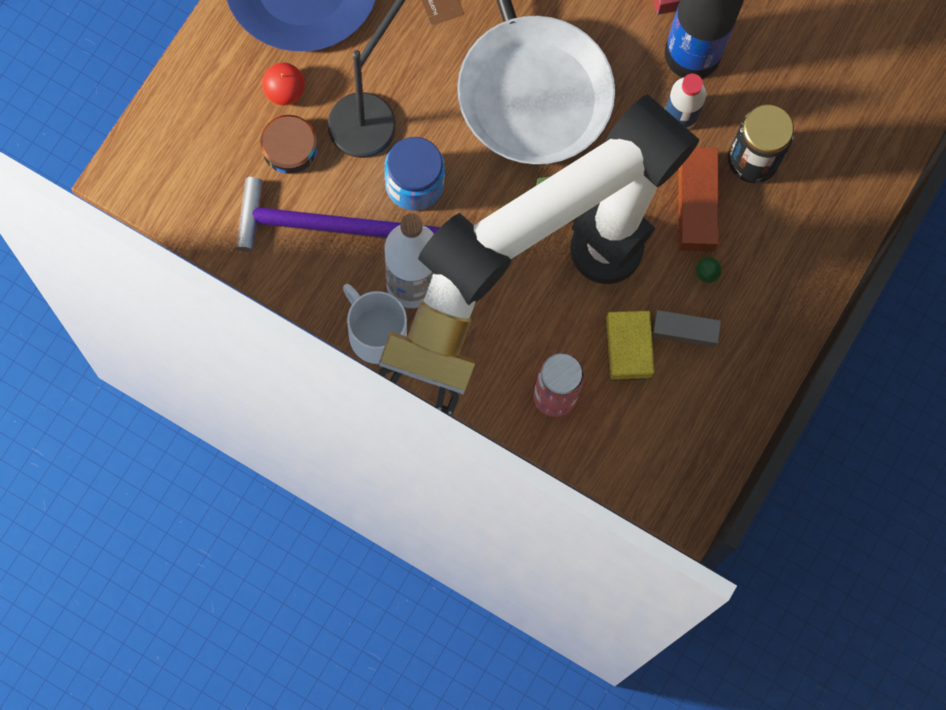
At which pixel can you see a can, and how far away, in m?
(288, 143), 2.999 m

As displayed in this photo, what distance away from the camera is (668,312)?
296.4 centimetres

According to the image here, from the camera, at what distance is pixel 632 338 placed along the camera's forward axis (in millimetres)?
2941

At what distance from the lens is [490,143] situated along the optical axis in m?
3.01

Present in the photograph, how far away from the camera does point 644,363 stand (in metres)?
2.93

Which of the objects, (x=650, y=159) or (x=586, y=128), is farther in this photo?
(x=586, y=128)

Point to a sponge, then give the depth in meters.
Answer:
(630, 345), 2.939 meters

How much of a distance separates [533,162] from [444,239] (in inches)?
18.68

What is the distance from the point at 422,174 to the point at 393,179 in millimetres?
44

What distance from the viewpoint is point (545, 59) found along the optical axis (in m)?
3.08

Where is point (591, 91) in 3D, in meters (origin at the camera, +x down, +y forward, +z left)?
(-0.407, 3.066, -0.183)

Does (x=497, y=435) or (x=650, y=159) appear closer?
(x=650, y=159)

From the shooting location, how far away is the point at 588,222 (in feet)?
9.42

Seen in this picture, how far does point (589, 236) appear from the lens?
9.454ft

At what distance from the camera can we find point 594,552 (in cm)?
253.9

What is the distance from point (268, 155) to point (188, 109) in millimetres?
158

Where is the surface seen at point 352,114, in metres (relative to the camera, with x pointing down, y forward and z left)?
(-0.367, 3.035, 0.184)

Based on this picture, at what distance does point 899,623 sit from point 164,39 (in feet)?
5.95
